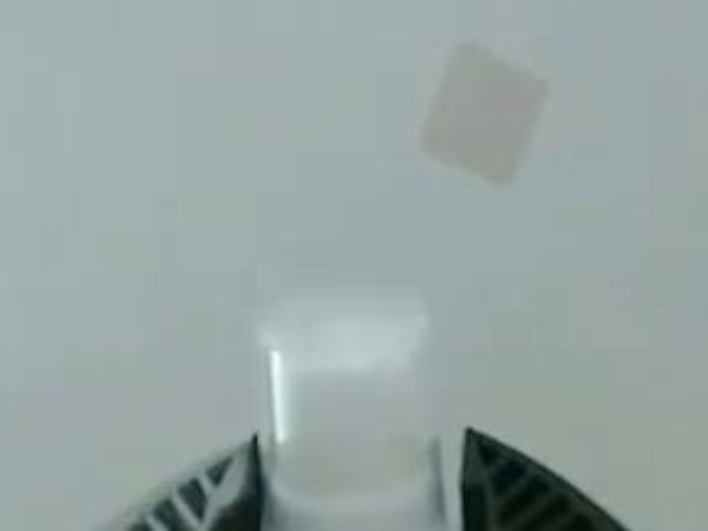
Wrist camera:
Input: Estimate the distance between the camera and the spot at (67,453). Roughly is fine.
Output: 57 cm
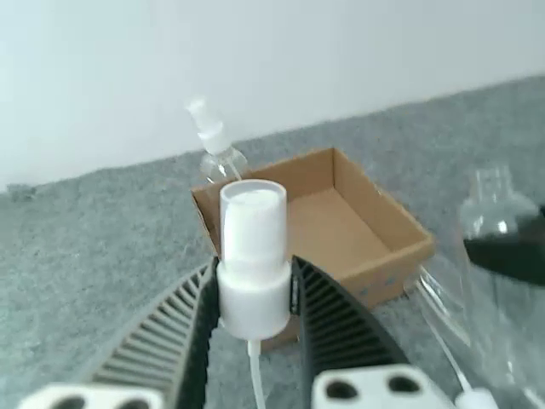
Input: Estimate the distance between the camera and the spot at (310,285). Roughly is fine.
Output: 11 cm
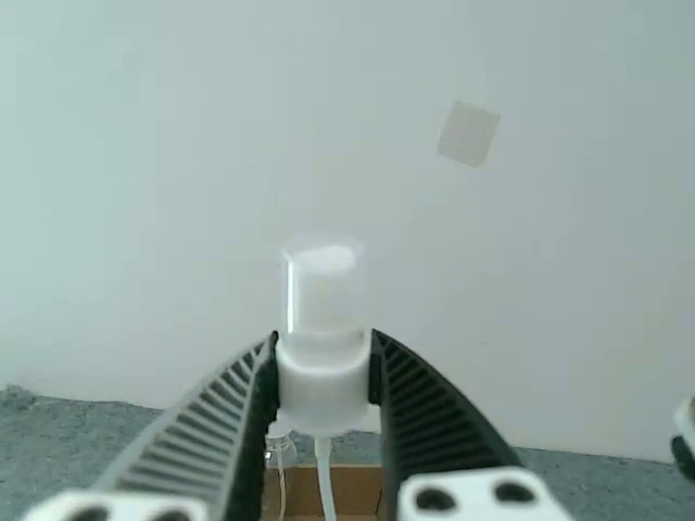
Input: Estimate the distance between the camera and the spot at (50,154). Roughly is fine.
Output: 50 cm
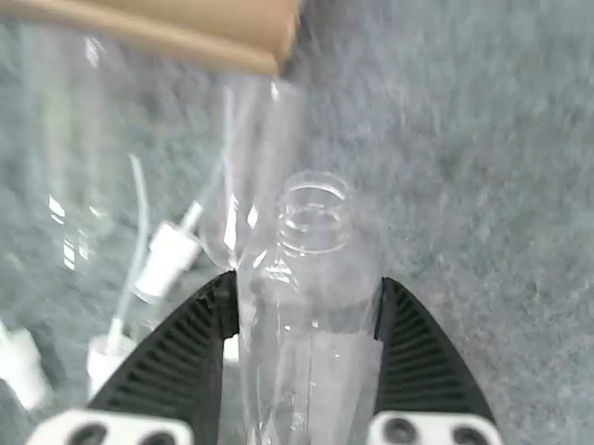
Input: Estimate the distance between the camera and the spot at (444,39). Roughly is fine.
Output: 23 cm
